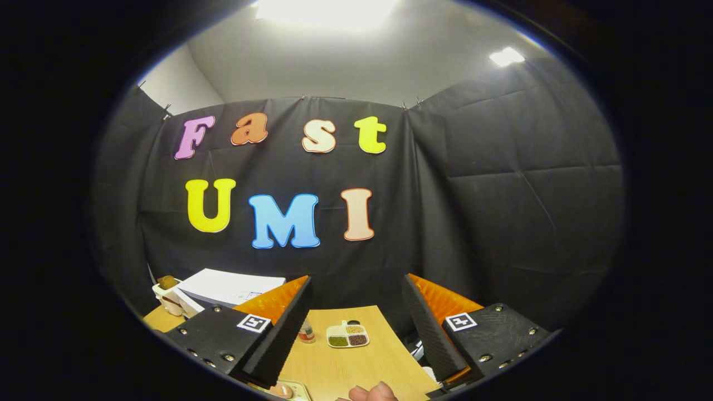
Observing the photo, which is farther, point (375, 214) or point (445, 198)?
point (375, 214)

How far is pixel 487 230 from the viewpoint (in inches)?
19.29

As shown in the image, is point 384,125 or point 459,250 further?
point 384,125

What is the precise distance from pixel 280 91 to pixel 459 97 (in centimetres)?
115.4

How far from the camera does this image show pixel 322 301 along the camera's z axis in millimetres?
788

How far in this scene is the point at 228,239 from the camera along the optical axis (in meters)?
0.699

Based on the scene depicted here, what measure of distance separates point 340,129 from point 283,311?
3.323 feet

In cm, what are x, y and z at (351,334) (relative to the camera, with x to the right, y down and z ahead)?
(-2.4, 55.3, 50.1)

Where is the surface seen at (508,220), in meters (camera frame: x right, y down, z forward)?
(0.480, 0.057, 0.411)

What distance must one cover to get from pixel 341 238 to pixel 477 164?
0.716 meters

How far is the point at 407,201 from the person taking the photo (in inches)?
36.37

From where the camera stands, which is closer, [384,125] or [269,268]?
[269,268]

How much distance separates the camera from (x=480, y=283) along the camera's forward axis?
1.555ft

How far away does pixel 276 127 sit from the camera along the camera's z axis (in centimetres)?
81.9

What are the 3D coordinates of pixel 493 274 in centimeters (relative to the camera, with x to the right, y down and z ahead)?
(46.9, 27.4, 43.5)

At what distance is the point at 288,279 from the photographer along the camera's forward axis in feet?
2.505

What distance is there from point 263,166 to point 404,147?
31.67 inches

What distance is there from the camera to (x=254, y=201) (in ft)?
2.490

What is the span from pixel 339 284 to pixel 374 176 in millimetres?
670

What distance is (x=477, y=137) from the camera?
0.544 m

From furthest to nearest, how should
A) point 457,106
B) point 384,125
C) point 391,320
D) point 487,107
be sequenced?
point 384,125, point 391,320, point 457,106, point 487,107

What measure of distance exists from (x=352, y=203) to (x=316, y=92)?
3.113 ft

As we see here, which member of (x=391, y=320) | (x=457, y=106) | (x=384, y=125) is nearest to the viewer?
(x=457, y=106)
